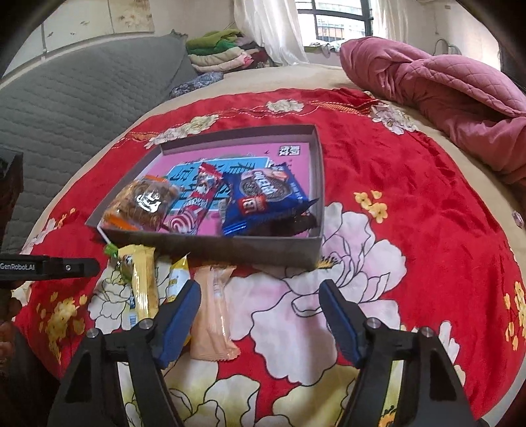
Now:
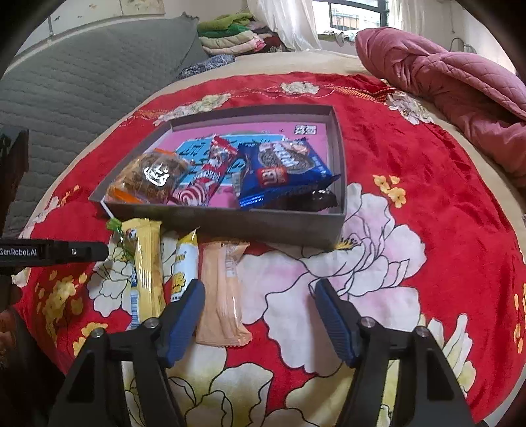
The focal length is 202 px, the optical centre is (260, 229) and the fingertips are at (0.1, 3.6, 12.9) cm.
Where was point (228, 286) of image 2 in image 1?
[216, 307]
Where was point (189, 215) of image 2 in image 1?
[180, 241]
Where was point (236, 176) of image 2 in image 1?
[221, 203]
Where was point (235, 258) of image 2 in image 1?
[223, 281]
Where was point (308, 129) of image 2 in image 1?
[292, 149]
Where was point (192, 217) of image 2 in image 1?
[183, 242]
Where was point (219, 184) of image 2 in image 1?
[207, 210]
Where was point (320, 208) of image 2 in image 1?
[301, 231]
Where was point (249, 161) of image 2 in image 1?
[231, 190]
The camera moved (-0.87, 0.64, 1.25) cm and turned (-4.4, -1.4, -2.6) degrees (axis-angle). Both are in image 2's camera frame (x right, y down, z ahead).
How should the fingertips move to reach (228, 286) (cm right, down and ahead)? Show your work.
In image 1: (216, 307)
Lens distortion: small
Without the rotation = (216, 307) rotated by (4.4, 1.4, 2.6) degrees = (219, 287)
Disparity in x = 219 - 228 = -9 px, too small to triangulate
Estimated depth ≈ 11.9 cm
Right of the camera ≈ -2.0 cm
Down from the camera ≈ 3.5 cm
From the fingertips = (right, down, depth) - fingertips = (-2.0, 3.5, 11.9) - (0.1, 3.6, 12.9) = (-2.1, -0.1, -1.0) cm
If I closed now, would that point be between the fingertips? maybe
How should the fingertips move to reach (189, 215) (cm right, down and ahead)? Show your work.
In image 1: (180, 241)
Lens distortion: small
Without the rotation = (180, 241) rotated by (4.4, 1.4, 2.6) degrees = (186, 222)
Disparity in y = 222 - 215 = 7 px, too small to triangulate
Estimated depth ≈ 15.2 cm
Right of the camera ≈ -5.6 cm
Down from the camera ≈ -1.1 cm
From the fingertips = (right, down, depth) - fingertips = (-5.6, -1.1, 15.2) - (0.1, 3.6, 12.9) = (-5.7, -4.7, 2.3) cm
If I closed now, would that point be between the fingertips? no
